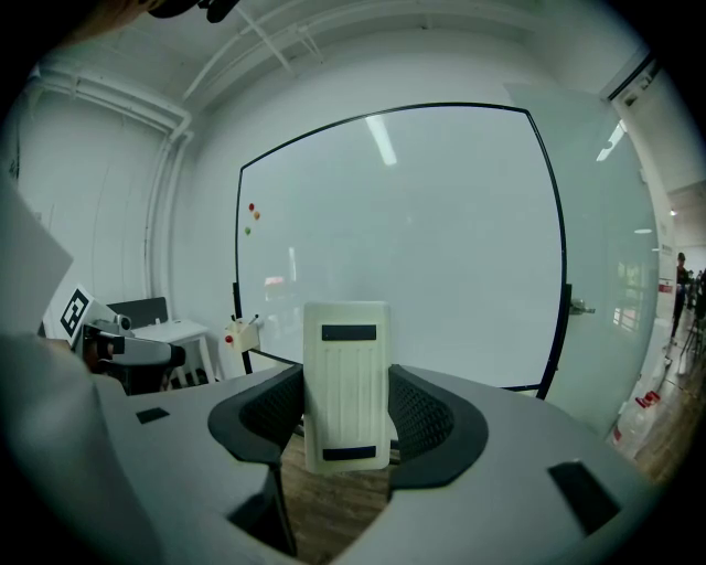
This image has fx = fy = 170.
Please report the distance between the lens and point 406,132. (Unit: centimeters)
Approximately 38.6 centimeters.
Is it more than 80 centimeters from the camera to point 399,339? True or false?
false
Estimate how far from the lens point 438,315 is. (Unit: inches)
Close to 15.9 inches.
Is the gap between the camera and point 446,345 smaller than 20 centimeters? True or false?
false
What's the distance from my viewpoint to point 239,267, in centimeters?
It's about 66.3 centimeters away.
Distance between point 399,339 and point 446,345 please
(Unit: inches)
I get 5.1 inches.
